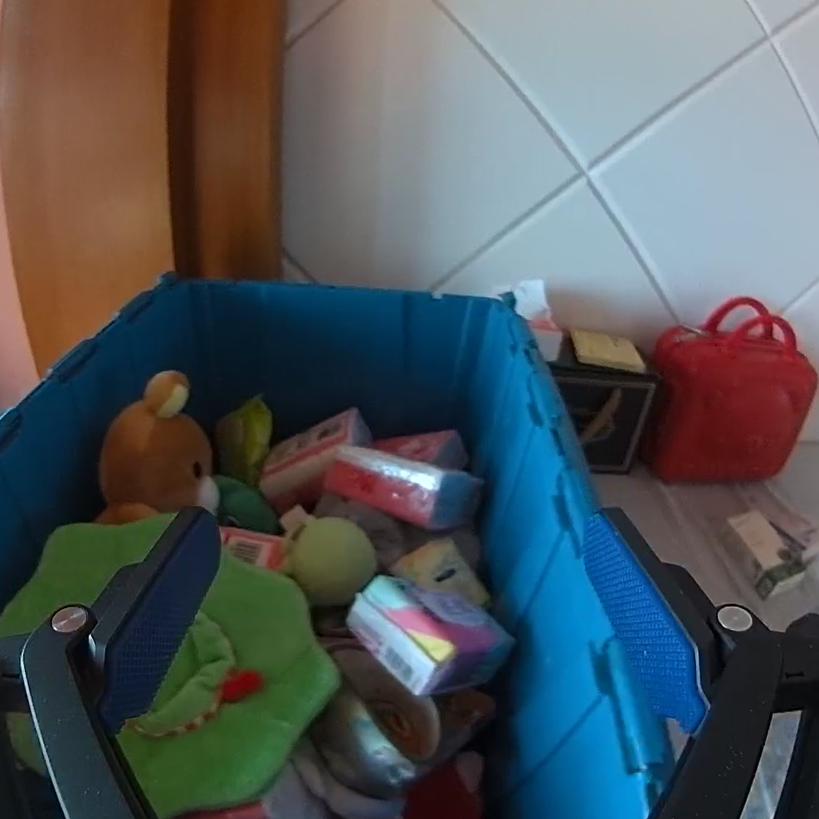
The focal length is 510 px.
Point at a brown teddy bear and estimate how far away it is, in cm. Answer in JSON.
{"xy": [153, 452], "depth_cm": 35.5}
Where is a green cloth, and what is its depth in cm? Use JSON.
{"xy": [222, 762], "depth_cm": 19.1}
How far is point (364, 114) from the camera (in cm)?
64.7
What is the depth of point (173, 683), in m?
0.232
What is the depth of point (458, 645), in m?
0.251
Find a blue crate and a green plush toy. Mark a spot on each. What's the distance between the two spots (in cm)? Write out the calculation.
Blue crate: pixel (582, 762), depth ≈ 17.1 cm
Green plush toy: pixel (329, 553), depth ≈ 36.1 cm
Offset across the image ≈ 14.3 cm
Depth offset = 36.1 − 17.1 = 19.0 cm
Straight-line distance = √(offset across the image² + depth offset²) = √(14.3² + 19.0²) = 23.8 cm
